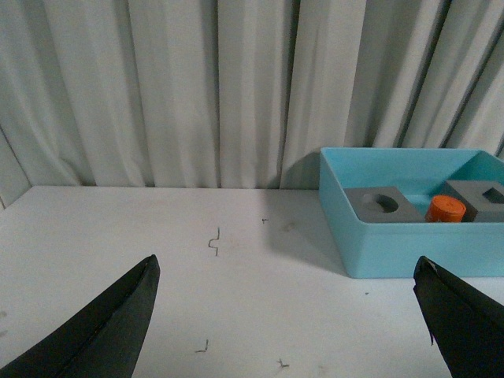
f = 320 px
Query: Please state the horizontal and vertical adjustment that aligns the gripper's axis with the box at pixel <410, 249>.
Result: right by 7.8 in / down by 7.8 in
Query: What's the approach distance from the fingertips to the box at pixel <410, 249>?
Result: 9.4 in
